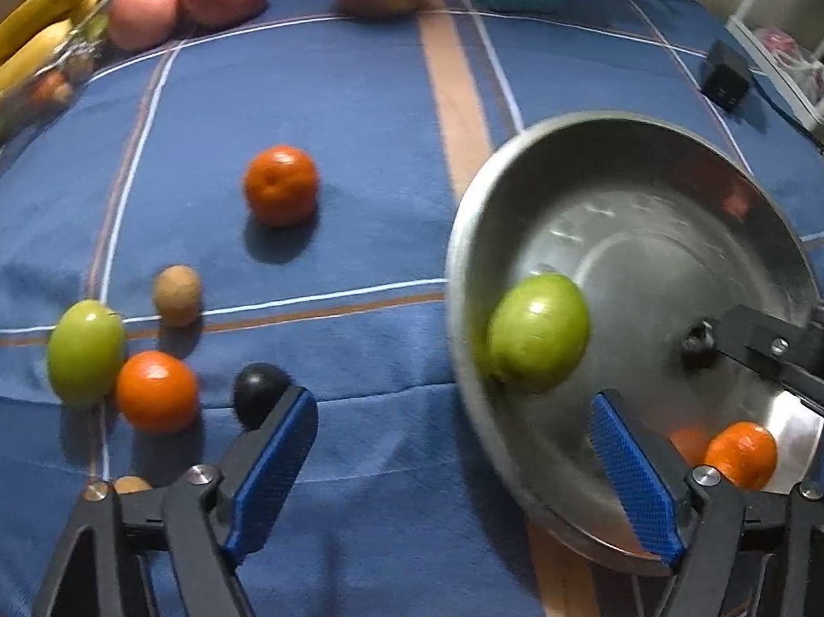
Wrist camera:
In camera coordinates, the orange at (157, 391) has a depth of 12.0 centimetres.
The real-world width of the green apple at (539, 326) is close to 3.9 centimetres.
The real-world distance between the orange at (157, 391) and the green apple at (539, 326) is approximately 14.6 centimetres.
